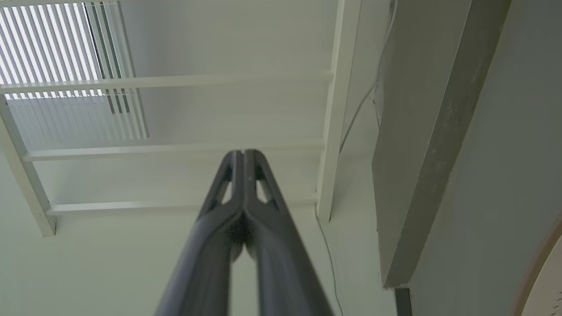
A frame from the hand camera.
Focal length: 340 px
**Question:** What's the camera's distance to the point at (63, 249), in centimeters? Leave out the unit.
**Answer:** 95.7

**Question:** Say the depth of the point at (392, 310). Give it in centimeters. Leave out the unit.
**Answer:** 106.3

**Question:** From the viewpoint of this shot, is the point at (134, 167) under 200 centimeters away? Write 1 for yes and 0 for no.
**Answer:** 1

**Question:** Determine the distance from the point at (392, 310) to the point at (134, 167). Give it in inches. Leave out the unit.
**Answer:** 34.9

